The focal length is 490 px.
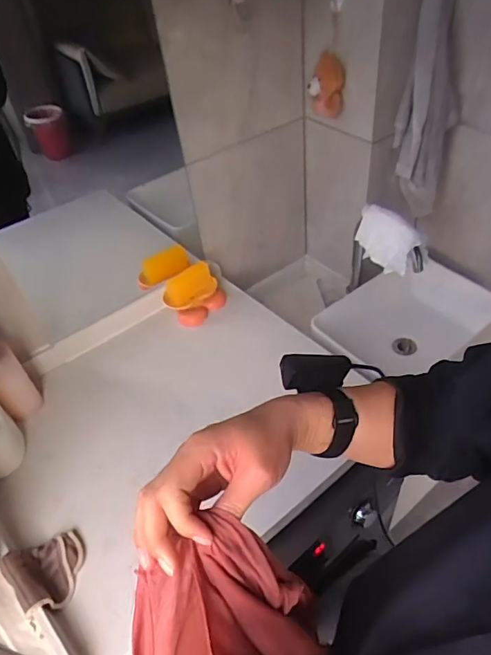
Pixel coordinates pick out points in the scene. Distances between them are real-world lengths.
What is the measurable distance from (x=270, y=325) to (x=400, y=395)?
64.5 cm

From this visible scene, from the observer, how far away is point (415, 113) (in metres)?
1.08

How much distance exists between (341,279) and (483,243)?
396mm

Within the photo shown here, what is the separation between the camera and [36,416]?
984 mm

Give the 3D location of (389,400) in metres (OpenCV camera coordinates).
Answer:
(0.143, 0.072, 0.474)

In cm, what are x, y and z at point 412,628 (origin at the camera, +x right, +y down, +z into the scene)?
(14.5, 26.2, 39.5)

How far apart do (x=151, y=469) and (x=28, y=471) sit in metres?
0.22

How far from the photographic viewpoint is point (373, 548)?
41.09 inches

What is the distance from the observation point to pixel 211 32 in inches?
34.68

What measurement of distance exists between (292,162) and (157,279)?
44.9cm

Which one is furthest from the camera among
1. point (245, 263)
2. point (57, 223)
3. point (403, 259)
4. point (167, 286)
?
point (57, 223)

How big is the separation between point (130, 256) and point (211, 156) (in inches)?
19.63

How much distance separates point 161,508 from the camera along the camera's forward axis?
35.9cm

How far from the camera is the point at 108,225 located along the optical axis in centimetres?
146.4

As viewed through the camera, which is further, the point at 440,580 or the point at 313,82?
the point at 313,82

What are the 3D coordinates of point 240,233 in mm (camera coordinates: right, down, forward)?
(-9, -227, 1245)

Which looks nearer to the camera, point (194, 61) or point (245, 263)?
point (194, 61)

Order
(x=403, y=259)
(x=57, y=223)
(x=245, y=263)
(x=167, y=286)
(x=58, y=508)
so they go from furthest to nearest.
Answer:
(x=57, y=223) > (x=245, y=263) > (x=167, y=286) > (x=403, y=259) > (x=58, y=508)

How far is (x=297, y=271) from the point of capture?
1.42 m

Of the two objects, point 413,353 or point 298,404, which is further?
point 413,353

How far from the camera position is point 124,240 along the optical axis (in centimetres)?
148.2

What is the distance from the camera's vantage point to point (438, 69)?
1.06m

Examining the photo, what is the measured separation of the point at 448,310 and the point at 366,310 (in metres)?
0.20
